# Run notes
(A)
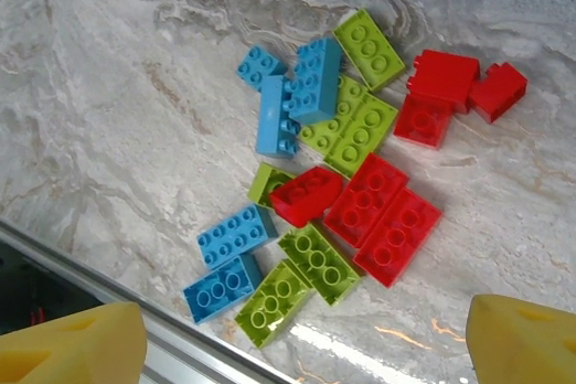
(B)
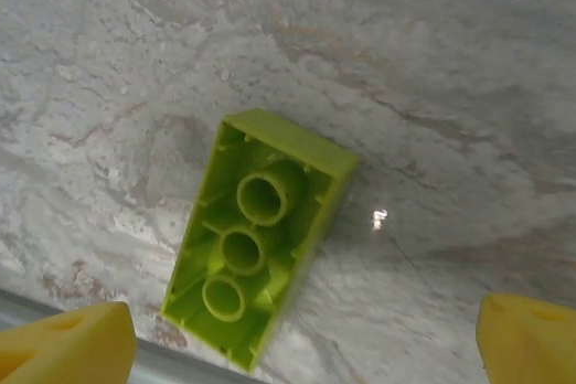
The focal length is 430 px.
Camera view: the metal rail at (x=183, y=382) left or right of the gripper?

left

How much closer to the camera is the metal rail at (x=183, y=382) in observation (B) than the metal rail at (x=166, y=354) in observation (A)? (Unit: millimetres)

225 millimetres

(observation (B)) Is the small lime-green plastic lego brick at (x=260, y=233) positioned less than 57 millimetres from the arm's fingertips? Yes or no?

yes

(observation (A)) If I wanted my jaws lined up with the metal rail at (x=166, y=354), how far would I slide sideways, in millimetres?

122 millimetres to the left

